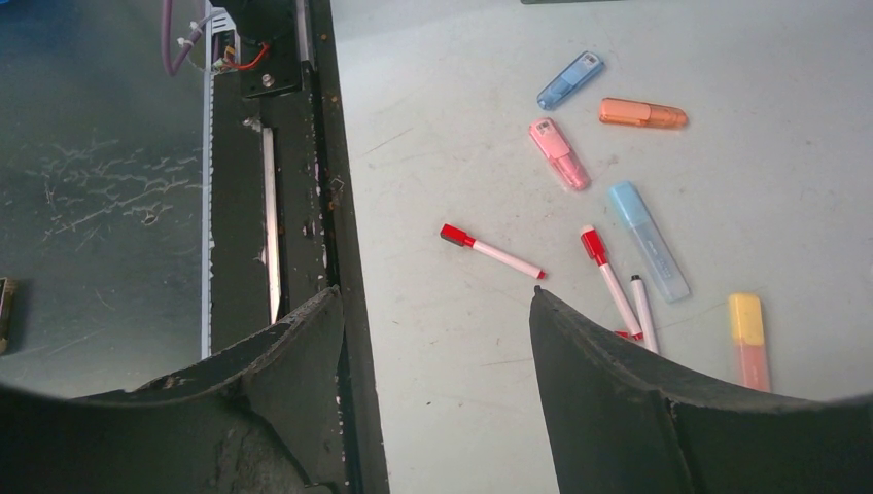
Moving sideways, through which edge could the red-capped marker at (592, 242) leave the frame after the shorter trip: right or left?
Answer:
right
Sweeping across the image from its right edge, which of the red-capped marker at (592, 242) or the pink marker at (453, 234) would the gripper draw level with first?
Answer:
the red-capped marker
